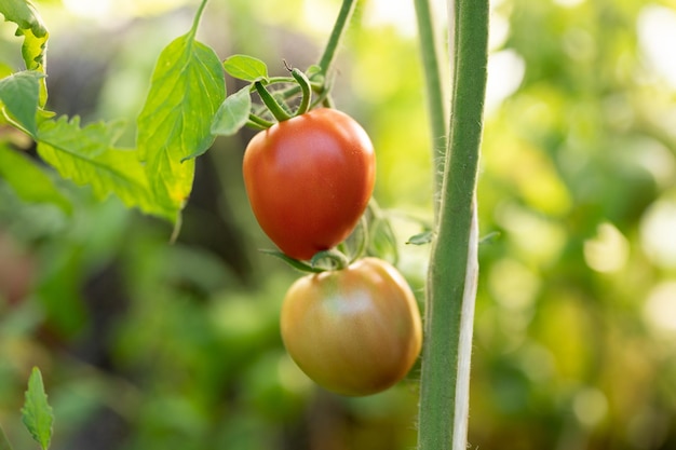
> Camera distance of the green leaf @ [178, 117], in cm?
About 54.1 cm.
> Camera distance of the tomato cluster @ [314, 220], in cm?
About 54.6 cm.
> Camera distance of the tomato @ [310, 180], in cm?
About 54.4 cm.
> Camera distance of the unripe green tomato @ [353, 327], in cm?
About 56.8 cm.
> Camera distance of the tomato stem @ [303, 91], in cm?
About 54.0 cm.
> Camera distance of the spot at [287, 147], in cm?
About 54.1 cm.
